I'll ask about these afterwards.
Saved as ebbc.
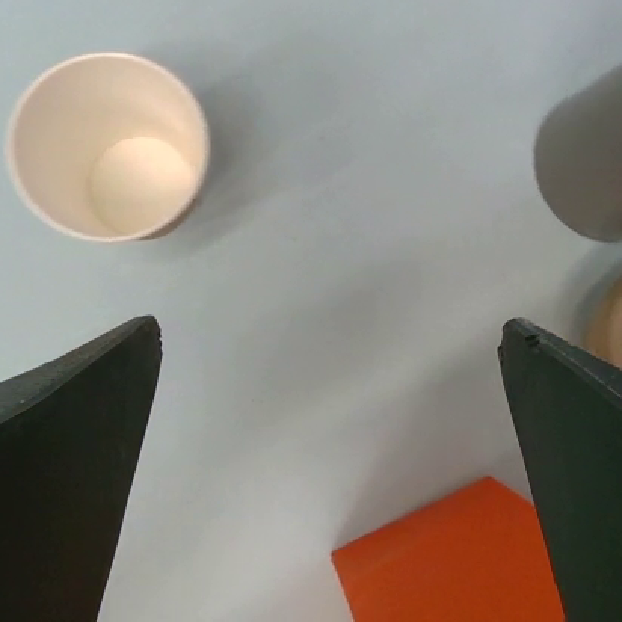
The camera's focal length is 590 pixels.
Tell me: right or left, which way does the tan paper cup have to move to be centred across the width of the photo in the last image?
right

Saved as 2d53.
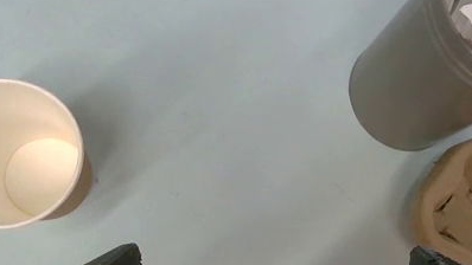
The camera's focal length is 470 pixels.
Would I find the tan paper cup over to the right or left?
left

